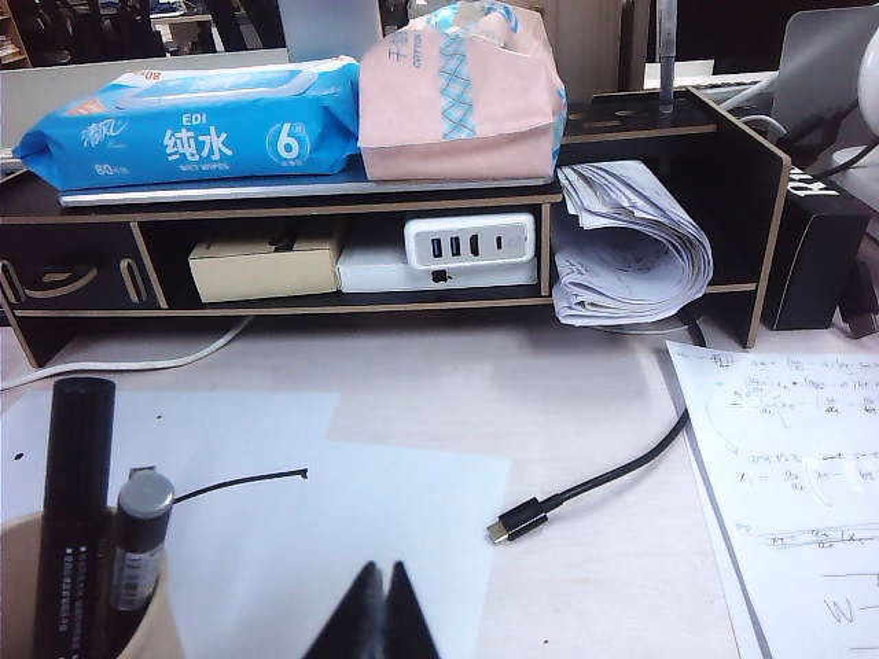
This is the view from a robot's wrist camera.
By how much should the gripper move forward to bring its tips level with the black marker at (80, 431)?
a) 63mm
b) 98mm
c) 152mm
a
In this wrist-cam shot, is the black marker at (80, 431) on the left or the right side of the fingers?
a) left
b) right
a
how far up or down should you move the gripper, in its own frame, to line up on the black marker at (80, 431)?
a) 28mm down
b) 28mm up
a
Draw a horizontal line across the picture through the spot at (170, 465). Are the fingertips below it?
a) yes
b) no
a
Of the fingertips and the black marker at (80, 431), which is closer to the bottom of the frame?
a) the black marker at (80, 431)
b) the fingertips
b
